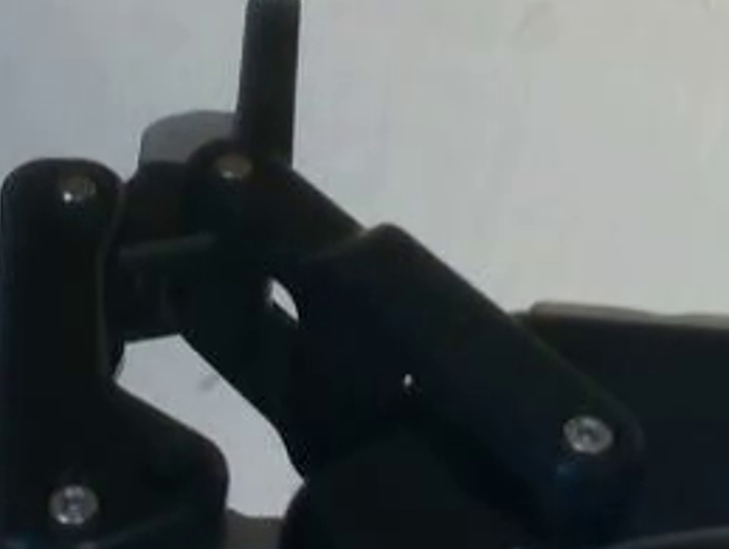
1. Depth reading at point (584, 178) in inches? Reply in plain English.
It's about 21.9 inches away.
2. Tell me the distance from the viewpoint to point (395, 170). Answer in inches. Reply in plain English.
The depth is 21.9 inches.
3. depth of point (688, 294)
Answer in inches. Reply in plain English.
Roughly 22.8 inches.
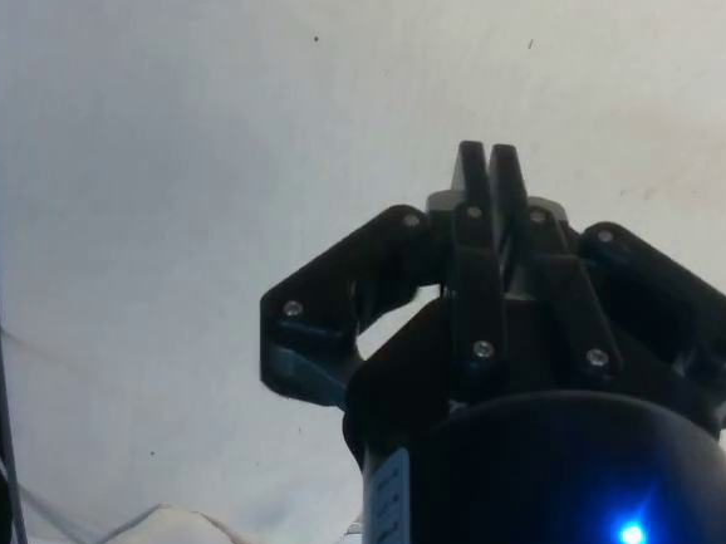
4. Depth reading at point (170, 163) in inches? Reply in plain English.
It's about 18.7 inches away.
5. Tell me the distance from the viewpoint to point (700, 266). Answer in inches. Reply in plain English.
The depth is 20.5 inches.
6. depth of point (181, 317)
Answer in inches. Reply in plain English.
Roughly 22.0 inches.
